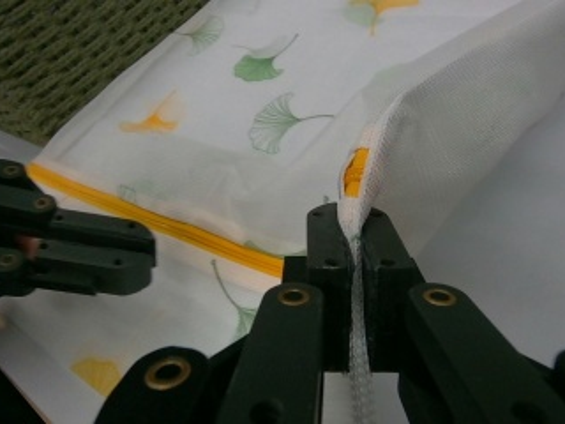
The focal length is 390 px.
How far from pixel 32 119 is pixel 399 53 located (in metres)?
0.287

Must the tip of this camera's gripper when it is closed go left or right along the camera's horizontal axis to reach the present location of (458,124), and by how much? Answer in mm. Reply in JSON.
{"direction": "right", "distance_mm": 53}

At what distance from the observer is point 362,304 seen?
0.270 feet

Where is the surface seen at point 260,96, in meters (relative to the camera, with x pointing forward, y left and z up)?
(0.283, 0.015, 0.085)

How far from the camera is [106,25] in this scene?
34.2cm

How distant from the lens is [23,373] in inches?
8.28

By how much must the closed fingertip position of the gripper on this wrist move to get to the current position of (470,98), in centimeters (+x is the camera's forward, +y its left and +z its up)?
(3.5, -5.7, 5.2)

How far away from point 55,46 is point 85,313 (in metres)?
0.223

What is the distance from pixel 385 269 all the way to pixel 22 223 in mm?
156

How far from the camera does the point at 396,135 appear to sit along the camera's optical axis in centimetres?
12.6

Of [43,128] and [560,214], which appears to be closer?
[560,214]

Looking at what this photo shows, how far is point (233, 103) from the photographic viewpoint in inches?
11.40

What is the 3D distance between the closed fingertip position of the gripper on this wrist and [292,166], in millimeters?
122

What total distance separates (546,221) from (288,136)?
0.151 metres

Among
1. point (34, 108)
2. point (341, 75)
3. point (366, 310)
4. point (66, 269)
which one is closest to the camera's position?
point (366, 310)

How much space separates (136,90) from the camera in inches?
13.88

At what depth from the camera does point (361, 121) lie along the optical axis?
0.757ft

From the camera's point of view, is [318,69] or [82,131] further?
[82,131]

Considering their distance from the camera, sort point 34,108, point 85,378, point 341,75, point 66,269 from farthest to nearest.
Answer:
1. point 34,108
2. point 341,75
3. point 85,378
4. point 66,269

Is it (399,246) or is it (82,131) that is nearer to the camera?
(399,246)

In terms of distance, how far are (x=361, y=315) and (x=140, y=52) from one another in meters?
0.368

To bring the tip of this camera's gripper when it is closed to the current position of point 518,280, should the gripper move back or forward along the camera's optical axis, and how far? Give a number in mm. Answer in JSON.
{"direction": "forward", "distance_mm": 33}

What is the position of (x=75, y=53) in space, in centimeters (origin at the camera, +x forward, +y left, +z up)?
(32.9, 17.1, 13.1)

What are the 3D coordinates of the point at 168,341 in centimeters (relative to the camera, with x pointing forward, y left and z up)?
(19.0, 5.5, -6.3)

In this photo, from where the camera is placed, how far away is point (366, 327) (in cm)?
8.0

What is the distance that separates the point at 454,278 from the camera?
0.154 metres

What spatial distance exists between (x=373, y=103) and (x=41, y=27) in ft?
0.862
